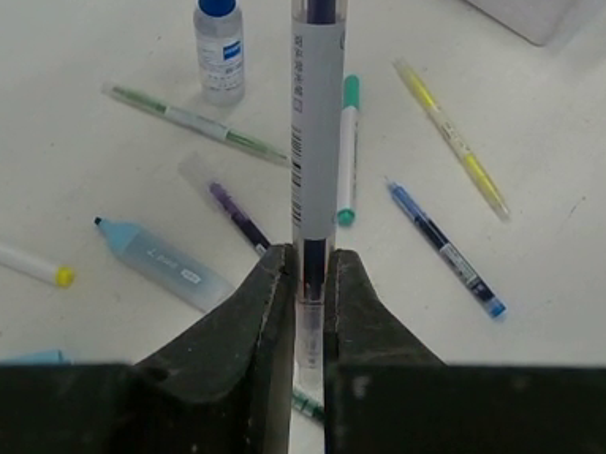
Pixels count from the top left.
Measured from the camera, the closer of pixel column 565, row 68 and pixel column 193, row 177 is pixel column 193, row 177.
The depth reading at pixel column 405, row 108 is 47.4 cm.
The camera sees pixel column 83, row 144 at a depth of 44.1 cm.
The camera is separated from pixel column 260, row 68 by 48.0 cm.
